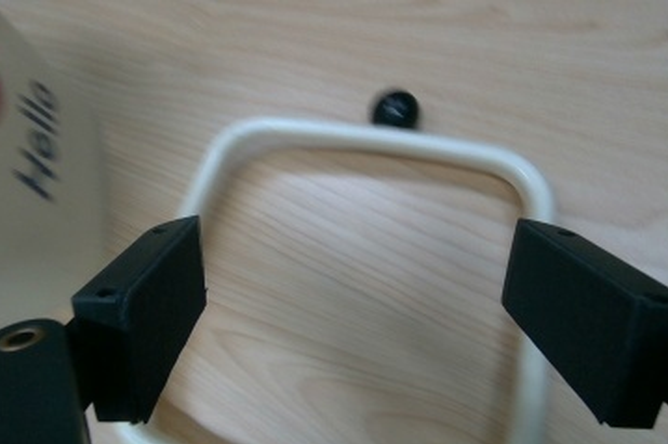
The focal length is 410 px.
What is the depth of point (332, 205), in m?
0.202
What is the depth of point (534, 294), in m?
0.089
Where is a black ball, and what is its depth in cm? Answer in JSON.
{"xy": [395, 114], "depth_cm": 19.1}
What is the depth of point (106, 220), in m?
0.228
